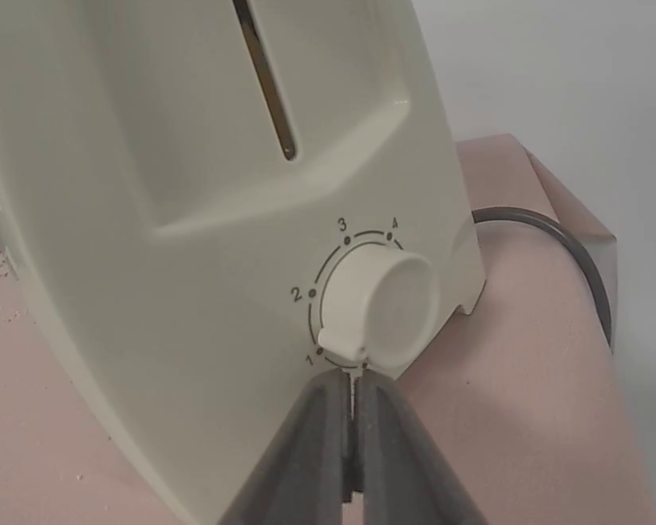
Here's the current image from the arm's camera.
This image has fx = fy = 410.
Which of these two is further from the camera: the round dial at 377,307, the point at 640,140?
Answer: The point at 640,140
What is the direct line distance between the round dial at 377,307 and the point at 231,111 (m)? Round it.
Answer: Approx. 0.05m
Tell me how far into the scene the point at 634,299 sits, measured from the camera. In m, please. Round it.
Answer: Approx. 0.36m
